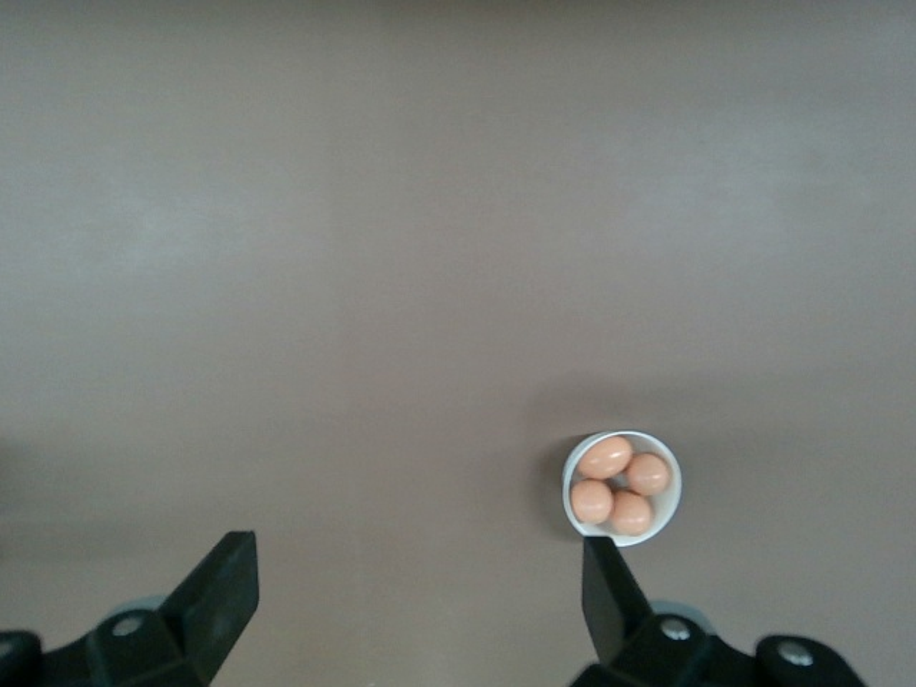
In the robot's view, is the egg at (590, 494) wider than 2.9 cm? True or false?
true
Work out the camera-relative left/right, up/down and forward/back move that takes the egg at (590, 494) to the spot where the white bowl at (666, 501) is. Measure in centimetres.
8.2 to the right, 1.3 down, 2.0 forward
